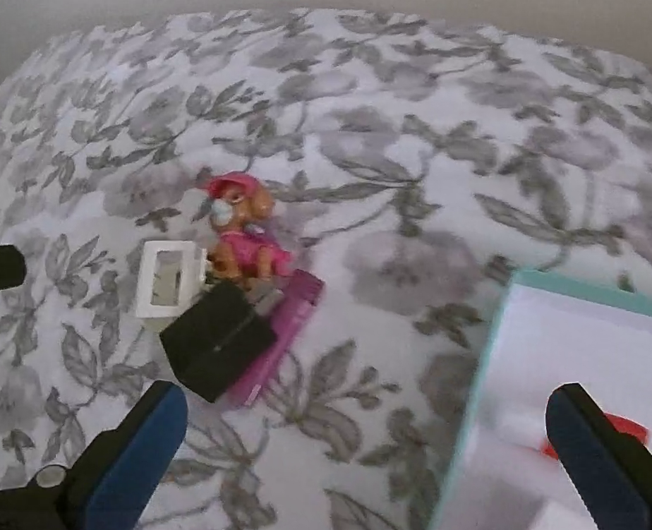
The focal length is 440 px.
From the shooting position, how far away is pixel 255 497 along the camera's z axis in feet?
0.63

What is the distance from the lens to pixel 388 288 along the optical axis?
0.24 metres

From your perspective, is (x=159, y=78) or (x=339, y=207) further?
(x=159, y=78)

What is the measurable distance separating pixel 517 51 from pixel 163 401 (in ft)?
1.26

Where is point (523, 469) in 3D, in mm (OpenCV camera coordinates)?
(90, 96, 171)

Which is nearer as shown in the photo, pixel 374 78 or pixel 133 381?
pixel 133 381

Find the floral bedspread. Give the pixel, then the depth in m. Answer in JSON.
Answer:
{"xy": [426, 156], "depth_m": 0.266}

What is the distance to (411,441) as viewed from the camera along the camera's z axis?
0.635 feet

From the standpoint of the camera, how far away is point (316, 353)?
22.6 centimetres

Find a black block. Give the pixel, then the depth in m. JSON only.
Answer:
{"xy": [221, 343], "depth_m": 0.198}

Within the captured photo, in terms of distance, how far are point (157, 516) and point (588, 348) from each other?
245 mm

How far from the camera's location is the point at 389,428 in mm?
199

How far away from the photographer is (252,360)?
212mm

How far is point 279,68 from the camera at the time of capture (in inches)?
14.58

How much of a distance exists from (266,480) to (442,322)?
0.12 metres

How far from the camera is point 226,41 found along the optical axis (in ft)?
1.39

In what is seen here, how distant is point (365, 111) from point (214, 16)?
0.30m

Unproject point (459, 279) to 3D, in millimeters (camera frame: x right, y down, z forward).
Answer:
(73, 8, 232)

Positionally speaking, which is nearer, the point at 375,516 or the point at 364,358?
the point at 375,516
